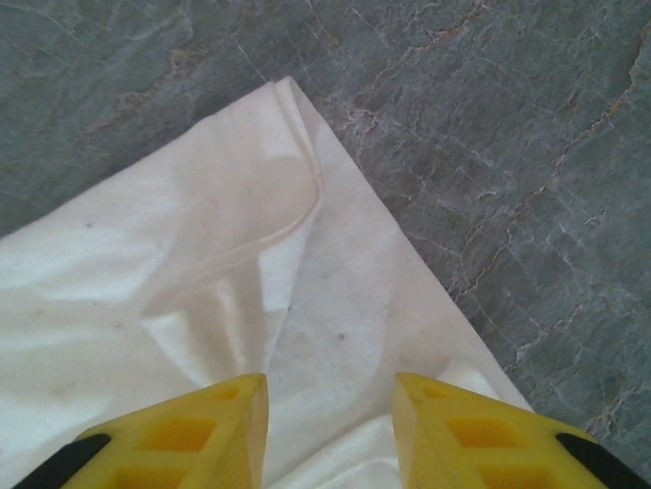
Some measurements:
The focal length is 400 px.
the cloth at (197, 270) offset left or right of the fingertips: 5 cm left
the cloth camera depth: 14 cm
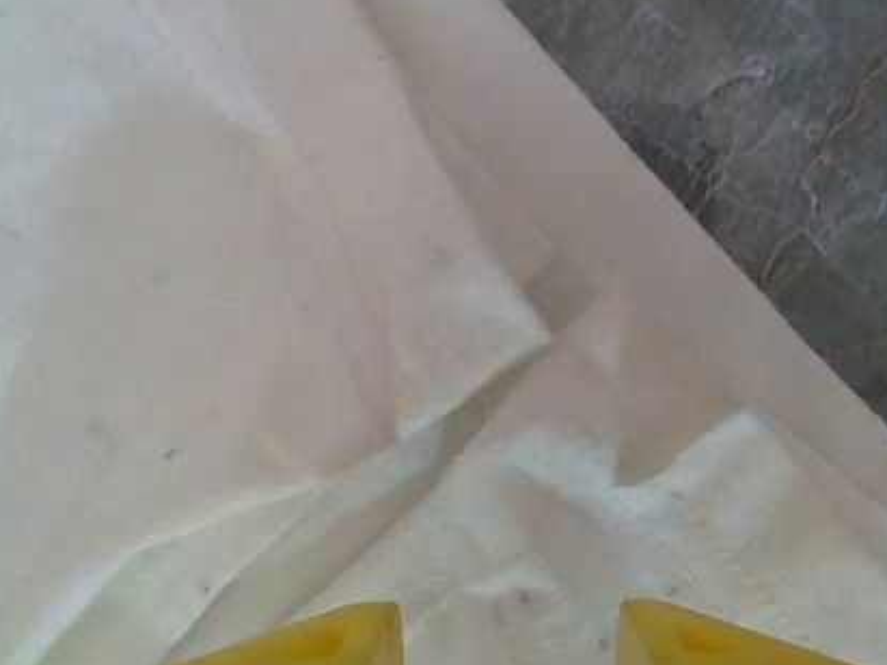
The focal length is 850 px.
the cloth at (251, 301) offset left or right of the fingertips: 3 cm left
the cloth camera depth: 11 cm
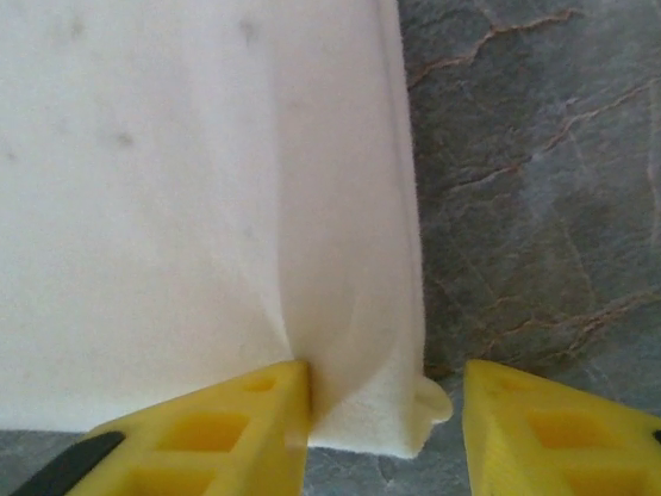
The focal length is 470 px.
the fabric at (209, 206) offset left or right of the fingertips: 4 cm left
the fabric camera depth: 9 cm
